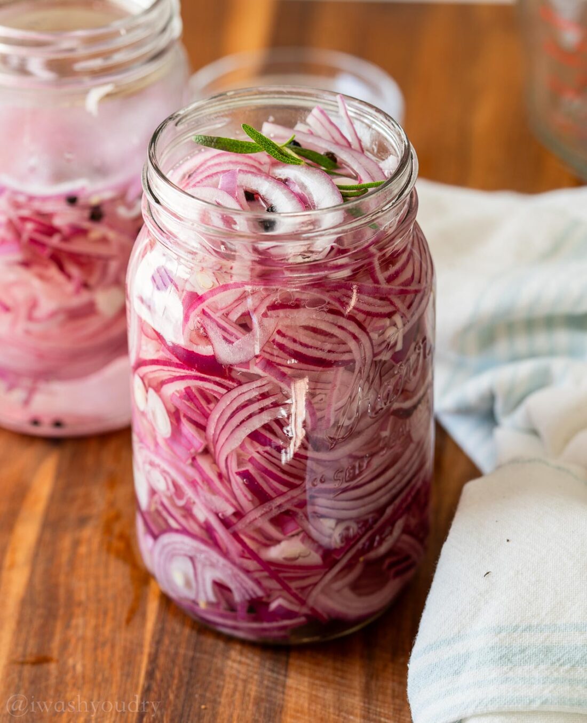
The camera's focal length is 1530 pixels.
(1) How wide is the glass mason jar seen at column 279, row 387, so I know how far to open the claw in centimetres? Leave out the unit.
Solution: 9.6
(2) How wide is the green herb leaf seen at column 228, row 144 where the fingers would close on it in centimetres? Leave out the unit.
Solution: 0.4
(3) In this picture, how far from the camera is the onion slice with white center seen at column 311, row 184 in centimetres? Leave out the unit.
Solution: 47.6
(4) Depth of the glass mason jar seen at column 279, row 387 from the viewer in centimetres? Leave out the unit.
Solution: 47.8
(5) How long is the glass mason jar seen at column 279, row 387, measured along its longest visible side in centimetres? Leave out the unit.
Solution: 17.8
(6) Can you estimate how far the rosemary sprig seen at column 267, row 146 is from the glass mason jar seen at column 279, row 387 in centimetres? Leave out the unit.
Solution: 7.6
